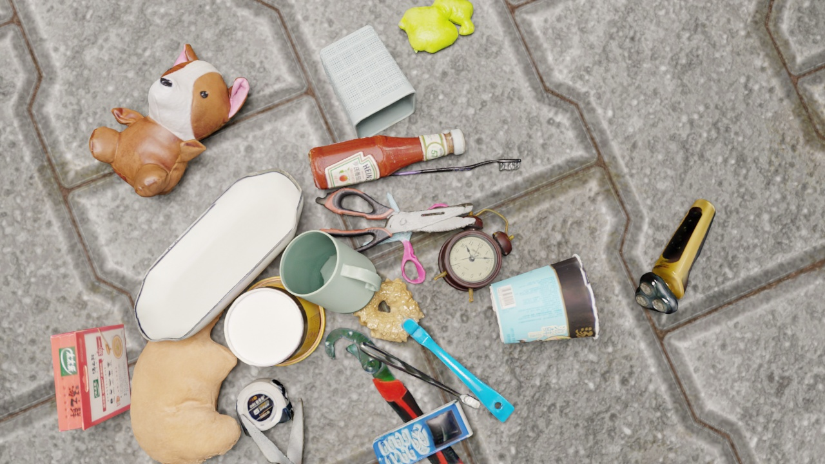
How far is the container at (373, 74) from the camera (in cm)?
78.1
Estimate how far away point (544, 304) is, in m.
0.71
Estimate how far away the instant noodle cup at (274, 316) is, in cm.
74.0
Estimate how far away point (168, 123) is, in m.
0.69
